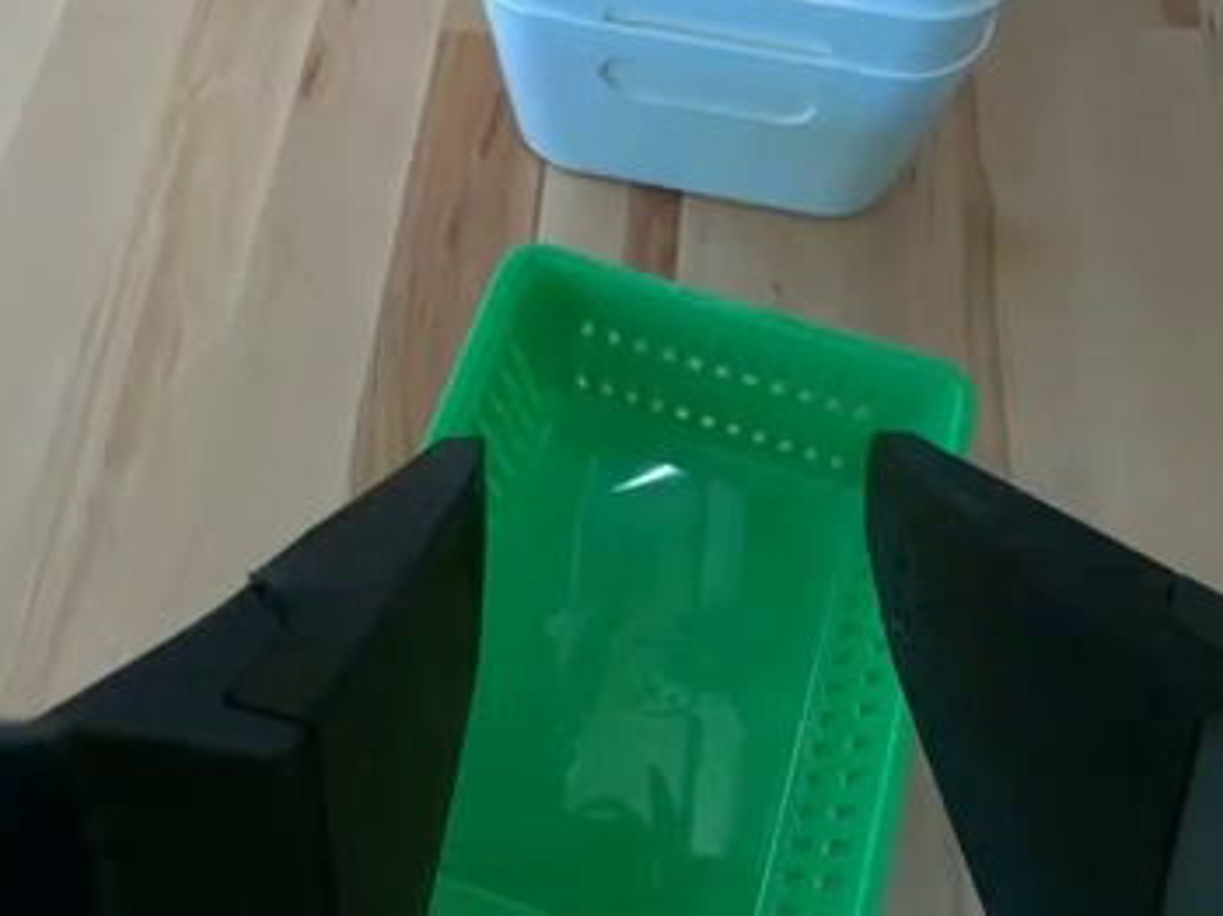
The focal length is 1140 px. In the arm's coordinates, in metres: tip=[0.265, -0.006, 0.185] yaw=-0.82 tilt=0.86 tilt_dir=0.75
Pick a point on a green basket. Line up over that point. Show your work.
Green basket: at (686, 742)
Where the gripper would land: (635, 756)
Offset right in the picture: about 0.013 m
Offset up in the picture: about 0.003 m
Picture right, in the arm's axes = (cos(yaw), sin(yaw)) = (cos(-0.82), sin(-0.82)) = (0.682, -0.731)
Picture up, in the arm's axes = (-sin(yaw), cos(yaw)) = (0.731, 0.682)
Move = offset right * picture right + offset up * picture up = 0.013 * (0.682, -0.731) + 0.003 * (0.731, 0.682) = (0.011, -0.007) m
Target = tip + move = (0.265, -0.006) + (0.011, -0.007) = (0.276, -0.013) m
Distance to move = sqrt(0.011^2 + (-0.007)^2) = 0.013 m
Already lined up (within 0.02 m)? 0.013 < 0.02, so yes
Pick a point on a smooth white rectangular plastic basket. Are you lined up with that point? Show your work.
Smooth white rectangular plastic basket: at (903, 43)
Where the gripper would land: (635, 756)
Offset right in the picture: about 0.063 m
Offset up in the picture: about 0.147 m
Picture right, in the arm's axes = (cos(yaw), sin(yaw)) = (cos(-0.82), sin(-0.82)) = (0.682, -0.731)
Picture up, in the arm's axes = (-sin(yaw), cos(yaw)) = (0.731, 0.682)
Move = offset right * picture right + offset up * picture up = 0.063 * (0.682, -0.731) + 0.147 * (0.731, 0.682) = (0.150, 0.054) m
Target = tip + move = (0.265, -0.006) + (0.150, 0.054) = (0.415, 0.048) m
Distance to move = sqrt(0.150^2 + 0.054^2) = 0.159 m
Lined up (within 0.02 m)? 0.159 >= 0.02, so no
